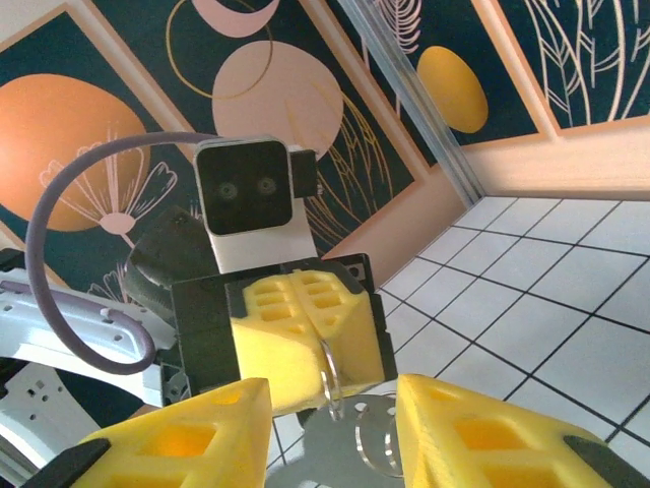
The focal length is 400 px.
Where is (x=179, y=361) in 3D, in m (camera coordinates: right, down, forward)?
(-0.106, 0.082, 0.291)

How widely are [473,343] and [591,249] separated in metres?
0.199

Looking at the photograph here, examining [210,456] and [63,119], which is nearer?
[210,456]

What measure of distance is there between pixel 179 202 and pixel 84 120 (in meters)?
0.205

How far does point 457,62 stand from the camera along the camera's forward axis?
68.6 cm

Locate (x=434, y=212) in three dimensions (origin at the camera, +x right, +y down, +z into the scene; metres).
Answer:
(0.243, -0.078, 0.891)

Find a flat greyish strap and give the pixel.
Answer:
(350,439)

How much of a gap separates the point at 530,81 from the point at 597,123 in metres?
0.112

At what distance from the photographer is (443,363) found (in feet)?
1.737

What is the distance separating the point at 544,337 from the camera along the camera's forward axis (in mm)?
460

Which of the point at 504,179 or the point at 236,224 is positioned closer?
the point at 236,224

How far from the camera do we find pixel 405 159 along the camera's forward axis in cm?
85.7

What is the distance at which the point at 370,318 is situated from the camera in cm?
14.3

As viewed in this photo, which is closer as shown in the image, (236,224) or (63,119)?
(236,224)

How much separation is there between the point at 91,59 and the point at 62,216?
0.272 metres

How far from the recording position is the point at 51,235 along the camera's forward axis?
69.5cm

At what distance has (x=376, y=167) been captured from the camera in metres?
0.842

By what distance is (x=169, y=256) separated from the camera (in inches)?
9.80
